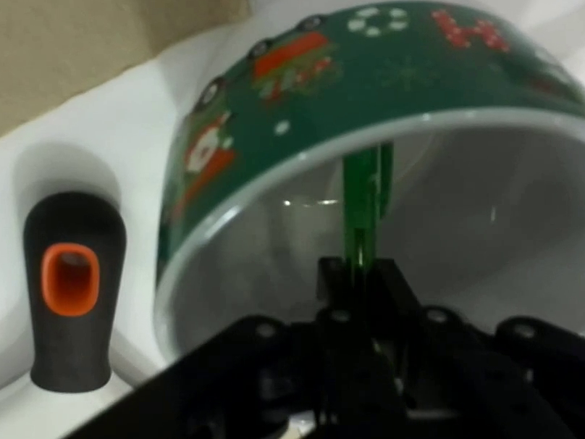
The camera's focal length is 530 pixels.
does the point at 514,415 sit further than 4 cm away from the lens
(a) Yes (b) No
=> a
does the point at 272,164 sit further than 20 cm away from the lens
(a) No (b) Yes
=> a
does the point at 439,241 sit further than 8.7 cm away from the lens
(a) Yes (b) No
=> a
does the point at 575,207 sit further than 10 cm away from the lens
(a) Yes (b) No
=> a
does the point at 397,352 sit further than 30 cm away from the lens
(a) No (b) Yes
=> a
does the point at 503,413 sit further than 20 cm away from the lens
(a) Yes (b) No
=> b
